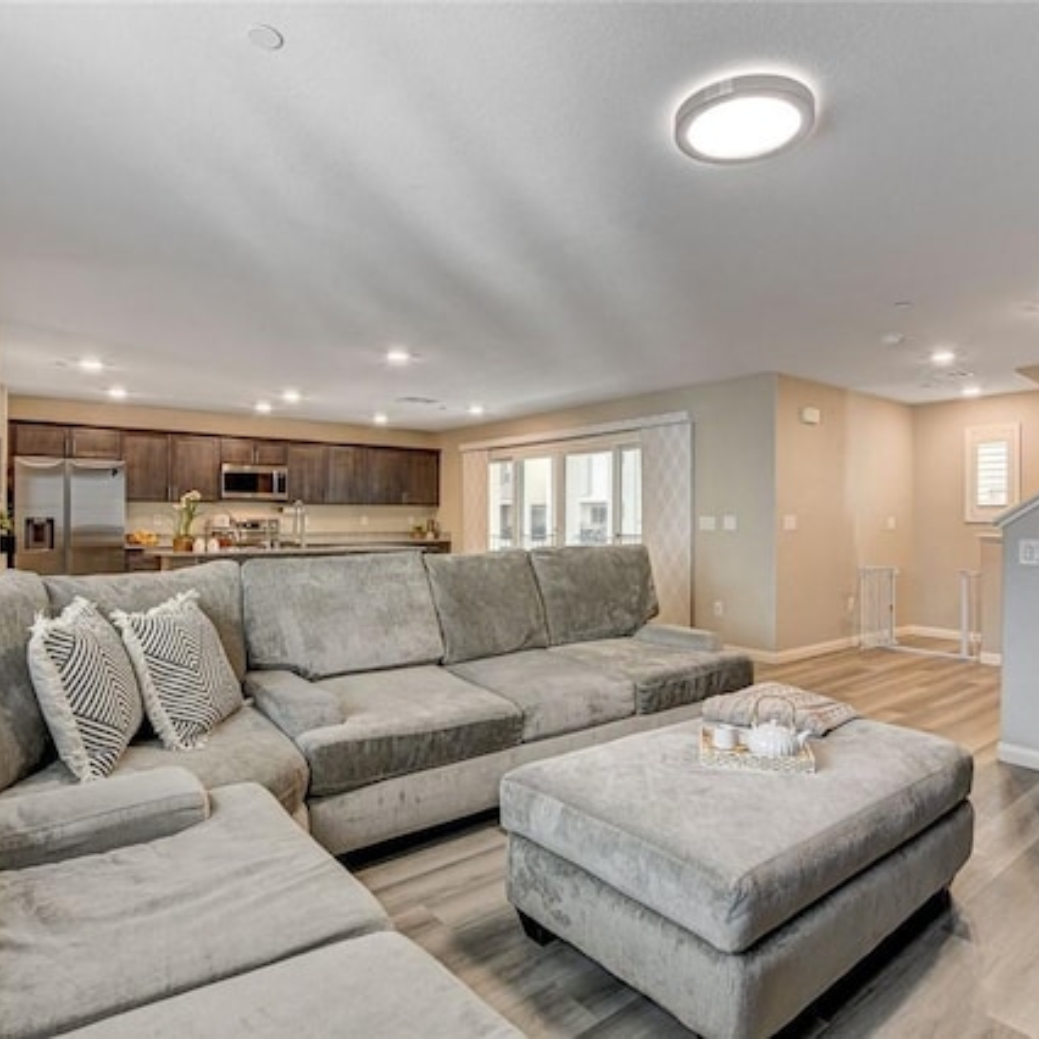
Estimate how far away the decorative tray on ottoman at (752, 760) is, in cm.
195.3
